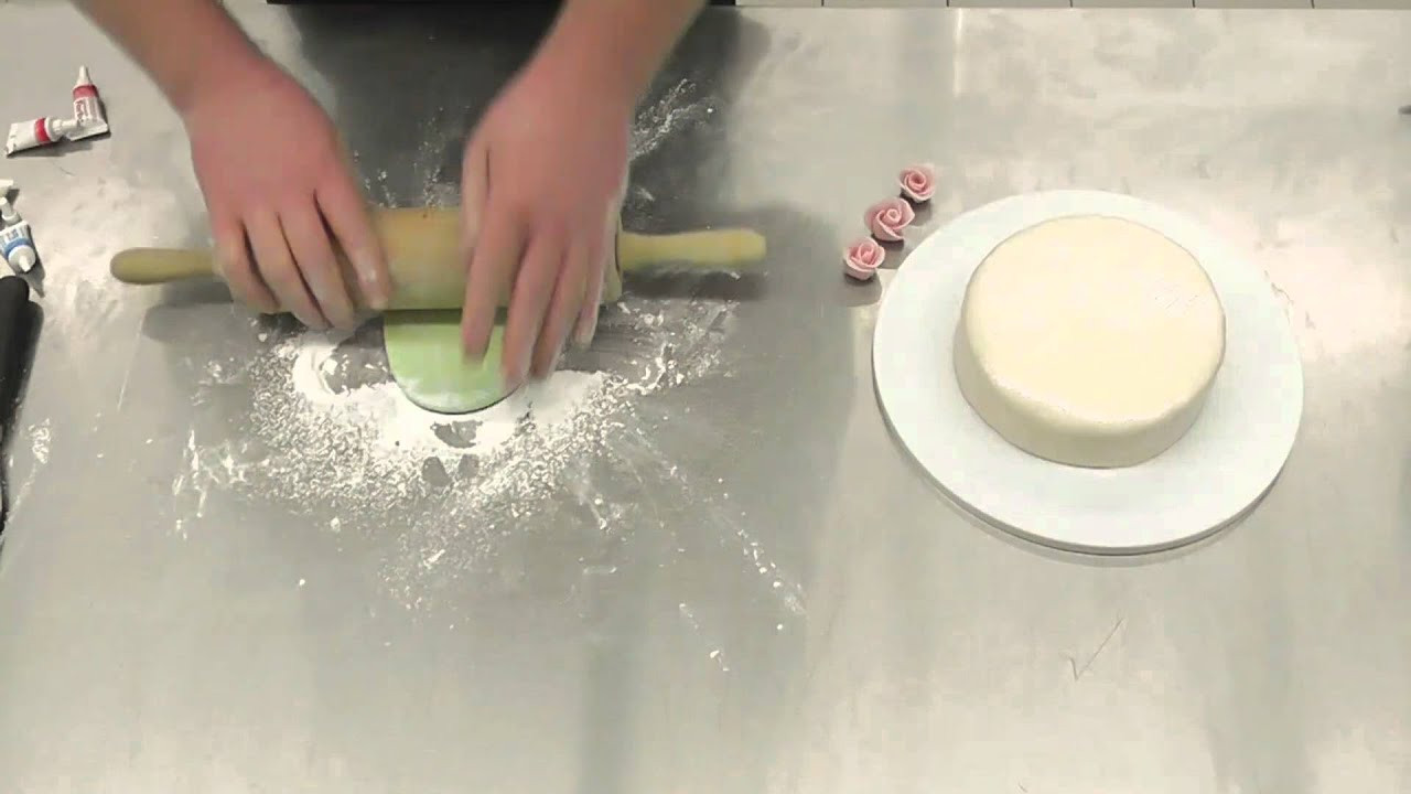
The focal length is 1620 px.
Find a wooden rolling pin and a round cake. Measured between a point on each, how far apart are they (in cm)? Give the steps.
Wooden rolling pin: at (444, 259), depth ≈ 104.8 cm
Round cake: at (1088, 341), depth ≈ 102.5 cm
Offset in the image plane ≈ 41.5 cm
Depth offset = 104.8 − 102.5 = 2.3 cm
Distance = √(offset in the image plane² + depth offset²) = √(41.5² + 2.3²) = 41.6 cm
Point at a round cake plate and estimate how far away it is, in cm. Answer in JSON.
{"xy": [1076, 492], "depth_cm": 104.0}
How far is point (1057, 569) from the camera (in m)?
1.038
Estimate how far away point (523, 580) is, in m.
1.046
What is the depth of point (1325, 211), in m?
1.151
